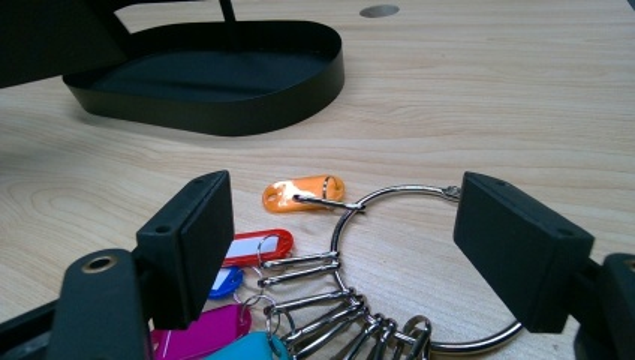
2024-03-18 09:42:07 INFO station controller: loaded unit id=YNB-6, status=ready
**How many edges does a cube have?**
12 edges

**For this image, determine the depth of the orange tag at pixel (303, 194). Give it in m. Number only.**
0.183

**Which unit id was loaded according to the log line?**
YNB-6

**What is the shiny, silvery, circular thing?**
A large metal key ring

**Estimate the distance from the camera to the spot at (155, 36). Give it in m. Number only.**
0.395

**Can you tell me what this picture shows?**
A robot gripper's black fingers are open over a big metal ring holding colourful tags on a light wood-grain tabletop, with a black tray-like object behind.

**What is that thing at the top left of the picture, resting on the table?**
A black tray-like base with rounded ends

